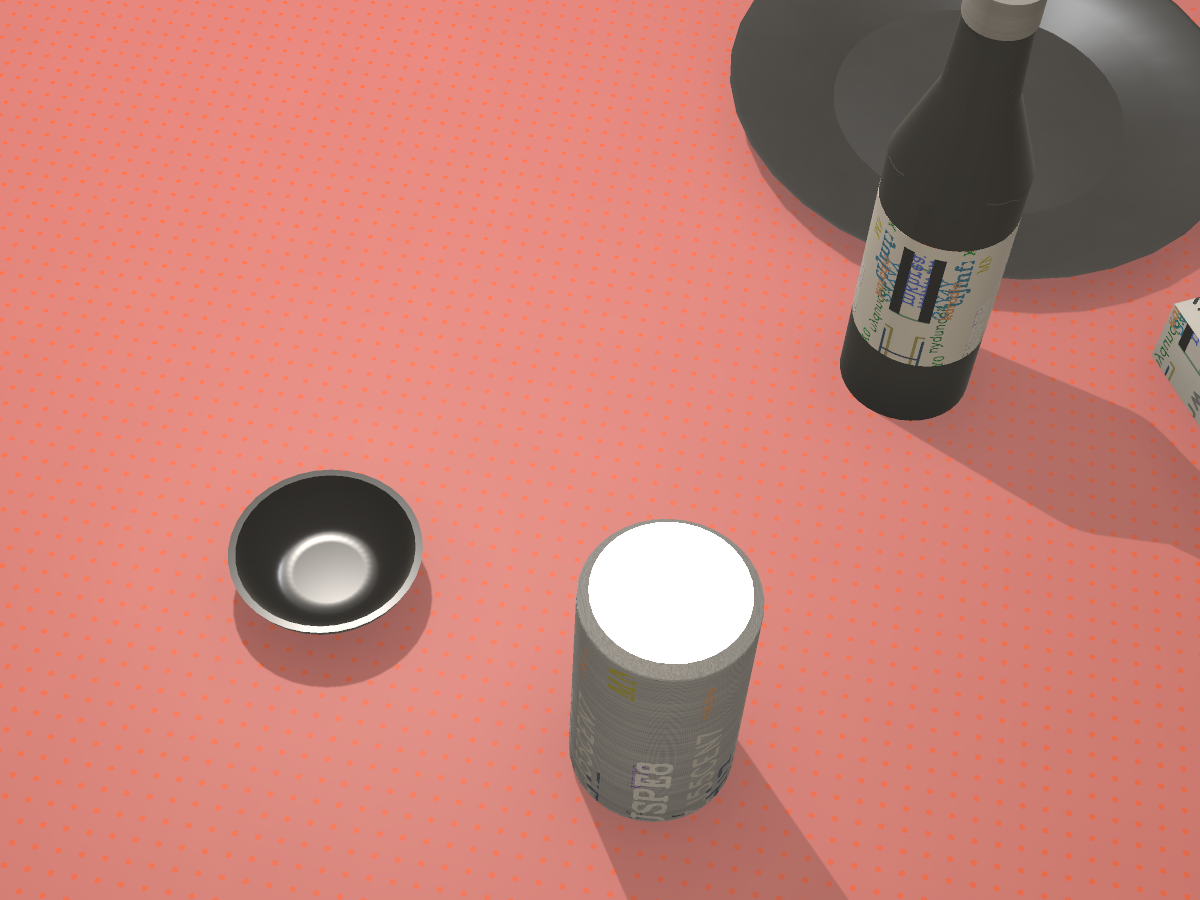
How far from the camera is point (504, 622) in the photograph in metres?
0.78

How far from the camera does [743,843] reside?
72.7 centimetres

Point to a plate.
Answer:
(1078, 102)

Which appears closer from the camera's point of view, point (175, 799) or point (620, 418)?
point (175, 799)

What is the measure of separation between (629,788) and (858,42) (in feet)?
1.53

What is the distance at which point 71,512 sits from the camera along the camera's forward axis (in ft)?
2.64

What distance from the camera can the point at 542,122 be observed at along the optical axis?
95.5cm

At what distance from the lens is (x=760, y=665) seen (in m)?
0.77

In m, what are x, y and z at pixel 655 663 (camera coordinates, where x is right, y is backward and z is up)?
(0.019, -0.634, -0.073)

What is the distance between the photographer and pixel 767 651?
77.8 centimetres

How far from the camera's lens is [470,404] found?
84.8 cm

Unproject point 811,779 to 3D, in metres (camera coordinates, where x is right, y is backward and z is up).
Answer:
(0.084, -0.745, -0.132)

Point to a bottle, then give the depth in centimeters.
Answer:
[945, 220], 74.5 centimeters

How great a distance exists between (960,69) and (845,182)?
21.8cm

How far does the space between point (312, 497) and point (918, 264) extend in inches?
10.79

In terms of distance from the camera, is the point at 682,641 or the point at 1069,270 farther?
the point at 1069,270

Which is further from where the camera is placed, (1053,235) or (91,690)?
(1053,235)

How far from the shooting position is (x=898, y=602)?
2.607 ft

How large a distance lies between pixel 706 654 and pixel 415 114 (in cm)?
42.1
